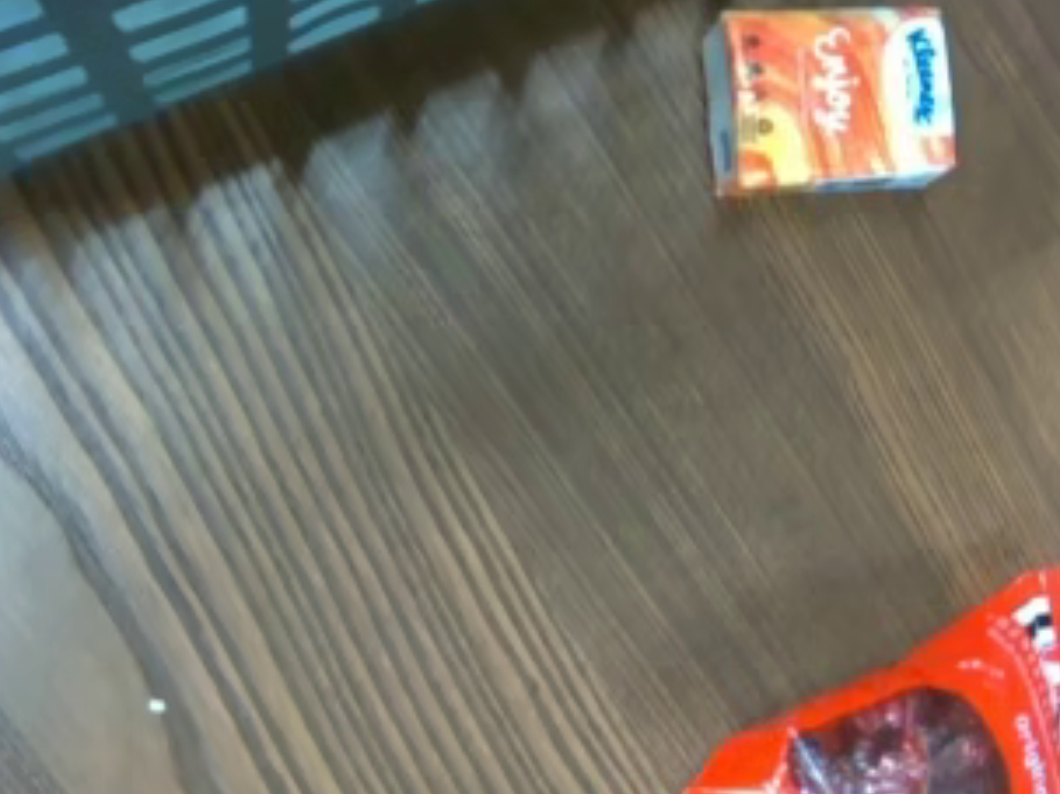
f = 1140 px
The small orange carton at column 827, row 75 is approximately 2.1 inches in width.
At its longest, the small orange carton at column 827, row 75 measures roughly 3.0 inches.
